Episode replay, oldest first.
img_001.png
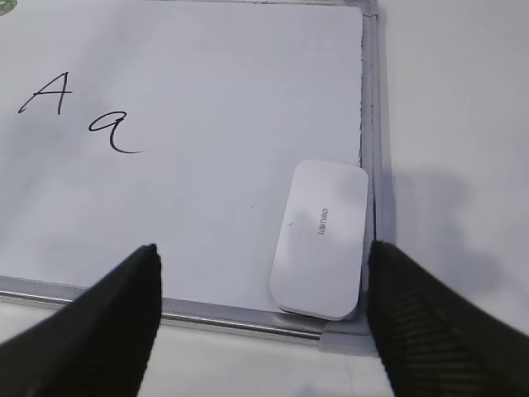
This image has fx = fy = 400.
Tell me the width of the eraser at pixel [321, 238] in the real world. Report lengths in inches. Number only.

2.5

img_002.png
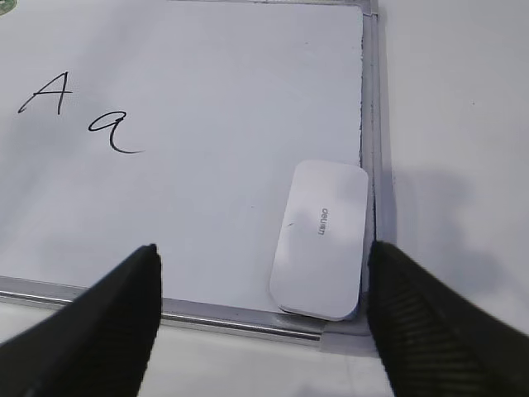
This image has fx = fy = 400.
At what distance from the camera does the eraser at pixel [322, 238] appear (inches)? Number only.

12.0

